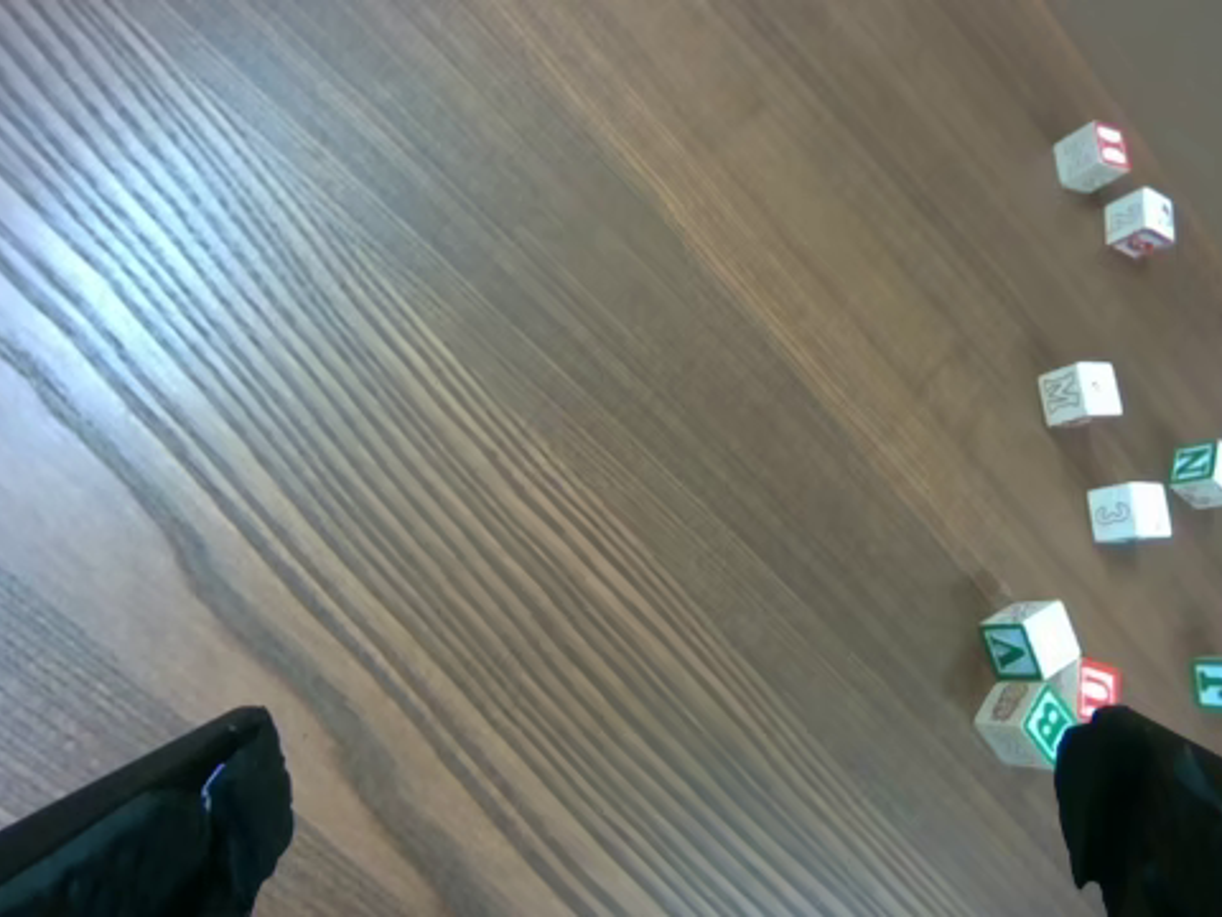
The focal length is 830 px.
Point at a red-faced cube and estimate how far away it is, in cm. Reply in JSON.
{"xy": [1088, 683], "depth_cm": 39.8}
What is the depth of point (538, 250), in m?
0.343
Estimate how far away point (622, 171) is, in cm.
37.0
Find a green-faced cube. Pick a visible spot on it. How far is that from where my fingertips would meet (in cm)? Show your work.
Where the fingertips would meet: at (680, 753), depth ≈ 9.5 cm
Green-faced cube: at (1207, 467), depth ≈ 49.4 cm
Ahead = object depth - fingertip depth = 49.4 - 9.5 = 39.9 cm
Right of the fingertips ≈ 31.4 cm
Down from the fingertips ≈ -3.0 cm
Total distance = √(ahead² + right² + down²) = √(39.9² + 31.4² + (-3.0)²) = 50.9 cm
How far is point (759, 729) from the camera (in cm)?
34.4
